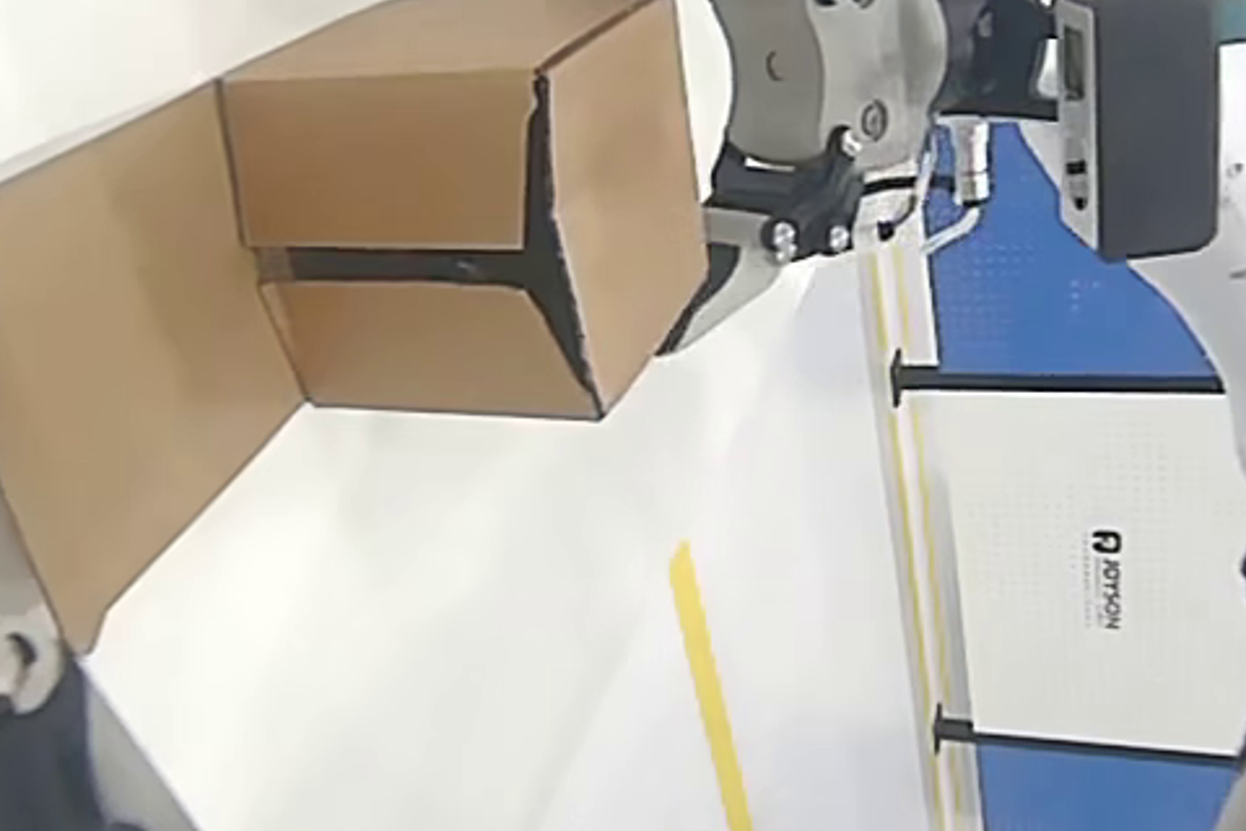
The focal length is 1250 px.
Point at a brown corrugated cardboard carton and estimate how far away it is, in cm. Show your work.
Pixel: (442, 198)
Edges: (255, 64), (407, 409)
Size in the image = sqrt((407 - 255)^2 + (409 - 64)^2) = 377 px
True size ≈ 8.2 cm
Distance = focal length * true size / size in the image = 1250 * 8.2 / 377 = 27.2 cm
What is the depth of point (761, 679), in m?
2.529
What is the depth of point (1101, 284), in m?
3.310
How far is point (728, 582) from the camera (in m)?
2.369
